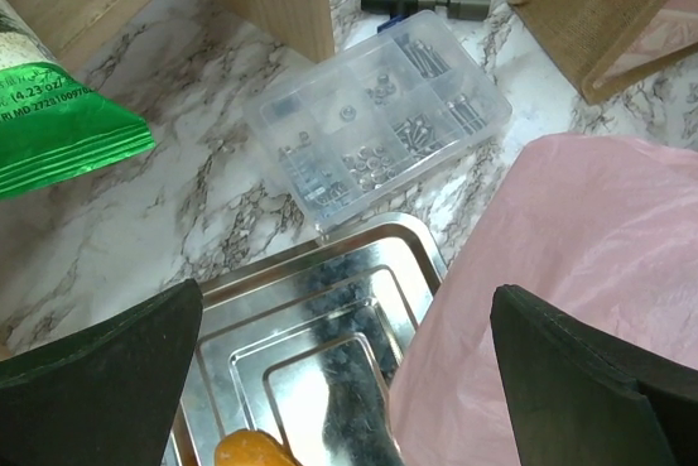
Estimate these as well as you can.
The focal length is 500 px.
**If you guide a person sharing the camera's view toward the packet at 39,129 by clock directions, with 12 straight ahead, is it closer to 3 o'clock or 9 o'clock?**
9 o'clock

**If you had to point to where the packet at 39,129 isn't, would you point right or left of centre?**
right

